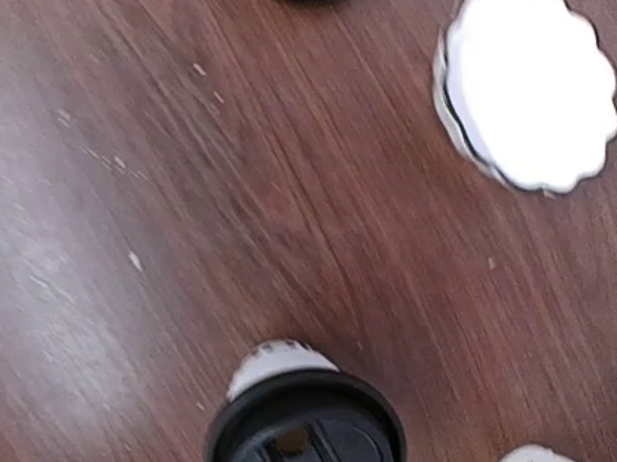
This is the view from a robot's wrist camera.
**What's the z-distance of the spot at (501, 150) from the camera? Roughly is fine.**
Around 28 centimetres

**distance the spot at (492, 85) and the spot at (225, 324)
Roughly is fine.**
Around 22 centimetres

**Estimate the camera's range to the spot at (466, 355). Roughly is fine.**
Around 33 centimetres

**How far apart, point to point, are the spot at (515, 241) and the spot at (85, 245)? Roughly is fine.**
Around 28 centimetres

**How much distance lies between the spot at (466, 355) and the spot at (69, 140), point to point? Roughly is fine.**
Around 30 centimetres

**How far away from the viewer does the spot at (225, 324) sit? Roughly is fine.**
Around 31 centimetres

